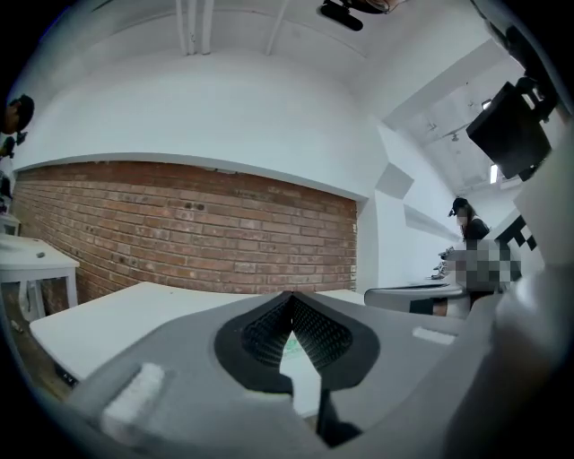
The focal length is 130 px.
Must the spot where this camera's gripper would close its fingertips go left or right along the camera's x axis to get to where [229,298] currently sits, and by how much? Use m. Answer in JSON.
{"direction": "left", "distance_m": 0.275}

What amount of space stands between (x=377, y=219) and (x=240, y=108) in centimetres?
109.3

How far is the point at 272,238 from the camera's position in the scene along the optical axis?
72.8 cm

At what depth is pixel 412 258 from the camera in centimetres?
107.5

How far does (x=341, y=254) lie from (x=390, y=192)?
592mm

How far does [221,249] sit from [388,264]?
0.995 m

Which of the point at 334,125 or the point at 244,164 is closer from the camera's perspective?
the point at 244,164

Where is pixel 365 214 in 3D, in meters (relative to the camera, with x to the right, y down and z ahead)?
(0.544, -0.094, 0.877)

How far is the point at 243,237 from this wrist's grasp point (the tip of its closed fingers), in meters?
0.618

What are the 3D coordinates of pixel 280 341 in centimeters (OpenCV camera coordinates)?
(-0.6, 8.2, 8.1)

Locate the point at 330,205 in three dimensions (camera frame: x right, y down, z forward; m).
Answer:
(0.286, -0.151, 0.886)

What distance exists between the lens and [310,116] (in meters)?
0.788

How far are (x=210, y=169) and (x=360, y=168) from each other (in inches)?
38.68

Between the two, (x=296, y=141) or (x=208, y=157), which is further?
(x=296, y=141)

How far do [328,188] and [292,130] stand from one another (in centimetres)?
42.1

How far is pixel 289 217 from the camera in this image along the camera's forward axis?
0.777 meters

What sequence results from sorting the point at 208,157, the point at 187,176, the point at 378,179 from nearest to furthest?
the point at 208,157
the point at 187,176
the point at 378,179

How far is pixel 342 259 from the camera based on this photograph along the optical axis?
2.809 feet

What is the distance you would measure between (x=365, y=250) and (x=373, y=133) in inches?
34.30

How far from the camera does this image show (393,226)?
0.808 meters

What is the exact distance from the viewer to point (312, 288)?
2.489 ft

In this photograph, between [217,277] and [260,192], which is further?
[260,192]

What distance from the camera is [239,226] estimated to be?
2.235 feet

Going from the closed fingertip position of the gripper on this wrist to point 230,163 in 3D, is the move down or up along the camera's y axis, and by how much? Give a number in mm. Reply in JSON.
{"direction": "up", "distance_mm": 370}

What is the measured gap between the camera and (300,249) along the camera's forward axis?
77.0 cm

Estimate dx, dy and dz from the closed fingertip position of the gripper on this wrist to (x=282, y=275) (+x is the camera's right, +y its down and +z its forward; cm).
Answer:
(-3.6, 20.8, 60.6)

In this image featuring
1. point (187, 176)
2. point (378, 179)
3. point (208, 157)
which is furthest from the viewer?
point (378, 179)
